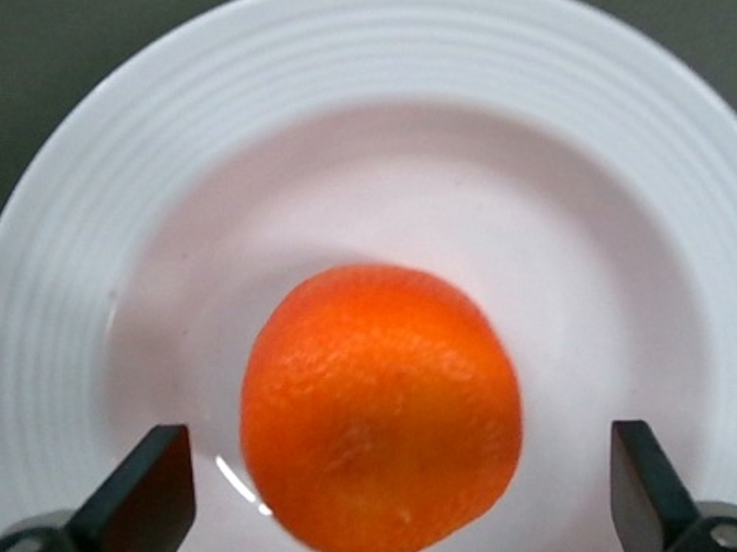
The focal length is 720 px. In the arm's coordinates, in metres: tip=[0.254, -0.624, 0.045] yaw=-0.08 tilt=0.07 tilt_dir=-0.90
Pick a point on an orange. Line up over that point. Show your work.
Orange: at (380, 430)
Going straight down, the gripper lands at: (405, 470)
Offset right in the image ≈ -0.005 m
Offset up in the image ≈ 0.015 m
Image right, in the arm's axes = (cos(yaw), sin(yaw)) = (cos(-0.08), sin(-0.08)) = (0.997, -0.080)
Image up, in the arm's axes = (-sin(yaw), cos(yaw)) = (0.080, 0.997)
Move = offset right · image right + offset up · image up = -0.005 · (0.997, -0.080) + 0.015 · (0.080, 0.997) = (-0.004, 0.015) m
Target = tip + move = (0.254, -0.624) + (-0.004, 0.015) = (0.250, -0.609) m
Distance to move = √((-0.004)² + 0.015²) = 0.016 m
Lined up before moving (within 0.02 m)? 0.016 < 0.02, so yes
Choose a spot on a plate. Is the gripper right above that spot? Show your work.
Plate: at (471, 126)
Going straight down, the gripper lands at: (405, 470)
Offset right in the image ≈ 0.019 m
Offset up in the image ≈ 0.077 m
Image right, in the arm's axes = (cos(yaw), sin(yaw)) = (cos(-0.08), sin(-0.08)) = (0.997, -0.080)
Image up, in the arm's axes = (-sin(yaw), cos(yaw)) = (0.080, 0.997)
Move = offset right · image right + offset up · image up = 0.019 · (0.997, -0.080) + 0.077 · (0.080, 0.997) = (0.025, 0.075) m
Target = tip + move = (0.254, -0.624) + (0.025, 0.075) = (0.279, -0.549) m
Distance to move = √(0.025² + 0.075²) = 0.079 m
Lined up (within 0.02 m)? 0.079 ≥ 0.02, so no
